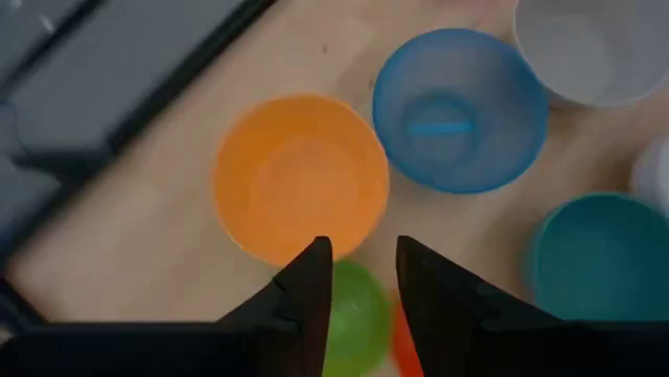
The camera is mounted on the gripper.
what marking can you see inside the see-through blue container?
there's a brighter blue bar or stripe across the bottom of it.

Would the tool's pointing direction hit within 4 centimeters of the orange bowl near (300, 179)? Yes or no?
No

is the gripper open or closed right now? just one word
open

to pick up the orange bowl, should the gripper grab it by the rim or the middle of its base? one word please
rim

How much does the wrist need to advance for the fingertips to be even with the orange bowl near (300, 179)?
About 26.5 centimeters

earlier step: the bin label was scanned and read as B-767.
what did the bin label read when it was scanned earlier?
it read B-767

